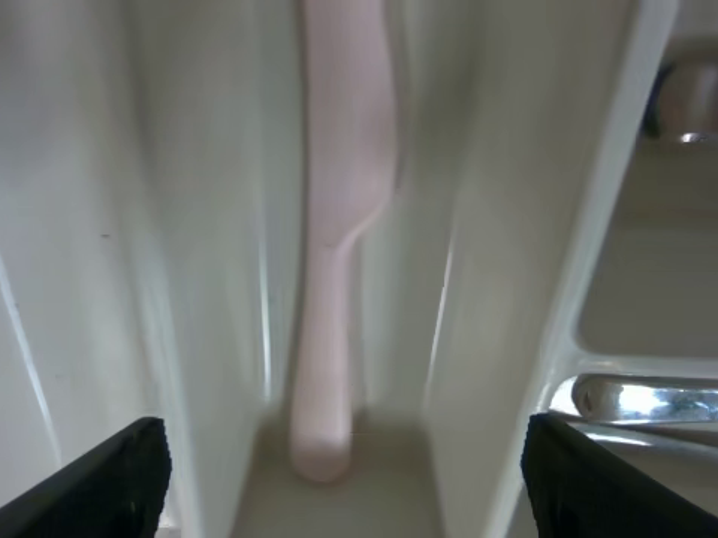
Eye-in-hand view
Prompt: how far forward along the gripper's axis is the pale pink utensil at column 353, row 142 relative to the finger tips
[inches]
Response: about 2.2 in

